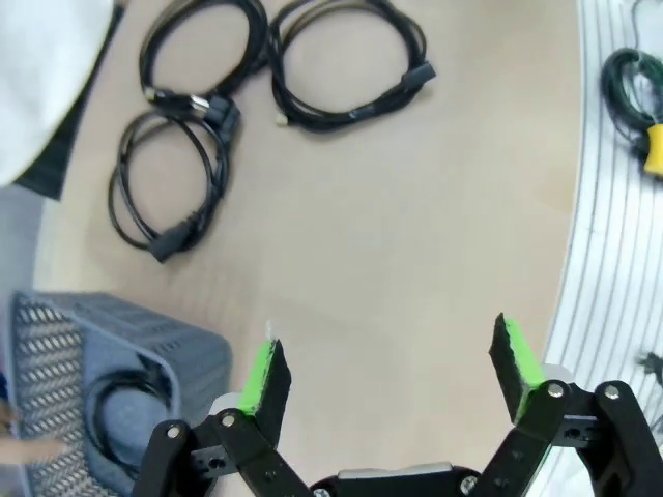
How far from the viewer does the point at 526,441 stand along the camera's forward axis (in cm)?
7.3

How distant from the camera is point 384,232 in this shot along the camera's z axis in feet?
1.145

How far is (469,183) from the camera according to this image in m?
0.339

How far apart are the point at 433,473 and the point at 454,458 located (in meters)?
0.325

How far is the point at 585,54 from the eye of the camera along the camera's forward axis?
0.446m

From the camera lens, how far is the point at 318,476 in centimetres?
35.4

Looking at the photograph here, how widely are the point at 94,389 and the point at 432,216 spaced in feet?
1.472

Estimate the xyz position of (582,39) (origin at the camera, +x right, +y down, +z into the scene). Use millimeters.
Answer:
(411, -353, 446)

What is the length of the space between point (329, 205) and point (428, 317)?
141 mm

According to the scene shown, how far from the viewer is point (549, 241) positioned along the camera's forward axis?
1.074 feet

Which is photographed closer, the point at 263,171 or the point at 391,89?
the point at 391,89

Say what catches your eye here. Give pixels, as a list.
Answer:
- coiled cable (125, 384)

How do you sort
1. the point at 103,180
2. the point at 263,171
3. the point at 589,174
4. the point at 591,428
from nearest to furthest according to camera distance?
the point at 591,428 < the point at 263,171 < the point at 103,180 < the point at 589,174

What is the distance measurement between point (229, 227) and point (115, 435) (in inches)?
12.33

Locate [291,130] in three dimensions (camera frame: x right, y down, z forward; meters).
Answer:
(-0.041, -0.124, 0.363)

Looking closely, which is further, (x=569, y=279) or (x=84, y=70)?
(x=569, y=279)

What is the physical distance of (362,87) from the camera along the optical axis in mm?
355

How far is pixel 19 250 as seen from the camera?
1.494 m
